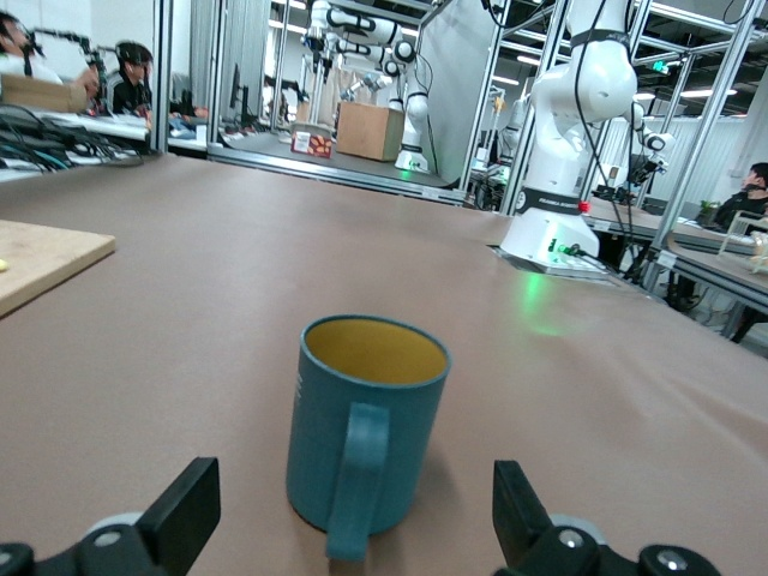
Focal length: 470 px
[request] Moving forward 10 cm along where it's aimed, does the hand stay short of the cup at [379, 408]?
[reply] no
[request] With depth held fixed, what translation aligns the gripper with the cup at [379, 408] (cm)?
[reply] Roughly 0.7 cm to the right and 0.5 cm up.
